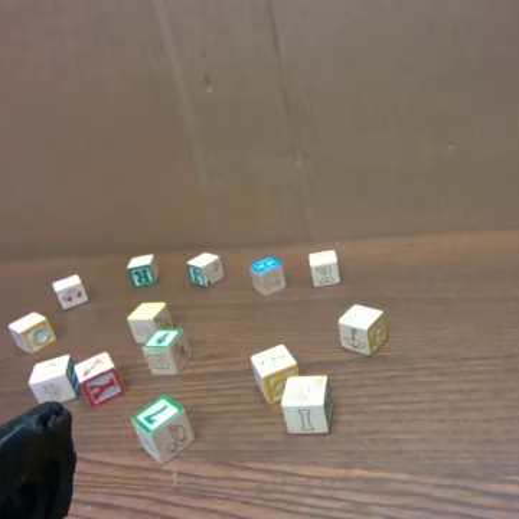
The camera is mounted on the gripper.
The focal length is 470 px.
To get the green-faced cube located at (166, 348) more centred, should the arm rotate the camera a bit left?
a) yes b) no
a) yes
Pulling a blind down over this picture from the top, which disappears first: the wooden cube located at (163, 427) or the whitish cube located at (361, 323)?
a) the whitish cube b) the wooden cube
a) the whitish cube
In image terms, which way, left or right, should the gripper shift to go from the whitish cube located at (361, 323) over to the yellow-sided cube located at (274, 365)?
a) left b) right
a) left
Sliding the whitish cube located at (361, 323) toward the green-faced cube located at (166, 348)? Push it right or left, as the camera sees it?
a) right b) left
b) left
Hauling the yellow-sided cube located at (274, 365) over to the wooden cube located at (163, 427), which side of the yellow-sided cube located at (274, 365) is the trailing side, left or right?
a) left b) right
b) right
